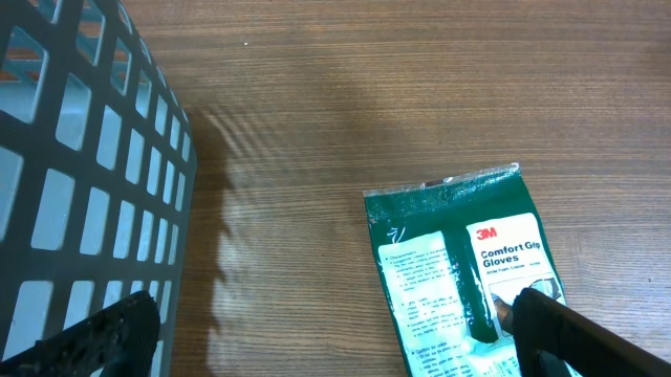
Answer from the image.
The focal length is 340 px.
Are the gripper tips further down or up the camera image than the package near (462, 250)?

The gripper tips are further down in the camera image.

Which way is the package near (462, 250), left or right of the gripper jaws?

The answer is right.

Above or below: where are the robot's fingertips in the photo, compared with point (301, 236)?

The robot's fingertips appear below point (301, 236) in the photo.

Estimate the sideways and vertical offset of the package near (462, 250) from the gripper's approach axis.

It's 9.6 centimetres to the right and 8.3 centimetres down in the gripper's frame.

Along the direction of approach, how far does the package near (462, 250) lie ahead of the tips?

About 14.1 centimetres.

